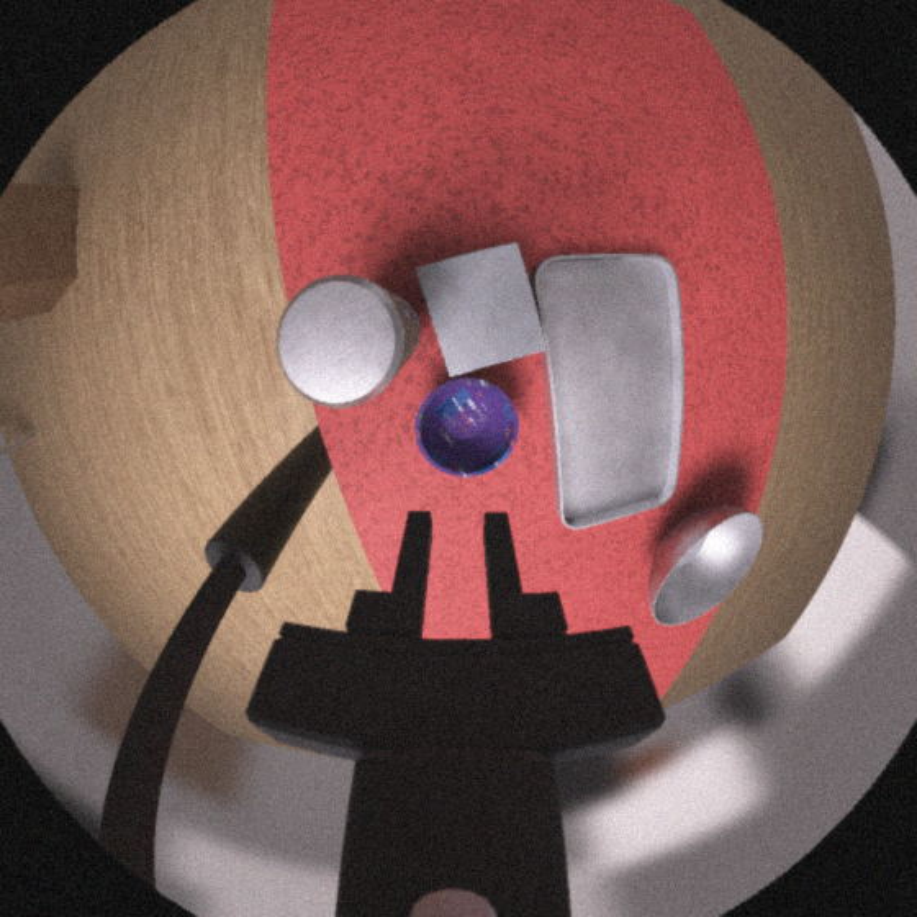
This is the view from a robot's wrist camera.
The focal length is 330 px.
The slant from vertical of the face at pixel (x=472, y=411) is 89 deg.
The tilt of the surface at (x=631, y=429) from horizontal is 0 deg.
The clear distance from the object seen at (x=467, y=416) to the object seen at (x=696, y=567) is 0.217 meters.
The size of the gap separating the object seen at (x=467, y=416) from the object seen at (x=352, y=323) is 0.028 meters.
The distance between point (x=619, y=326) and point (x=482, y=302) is 0.137 meters.
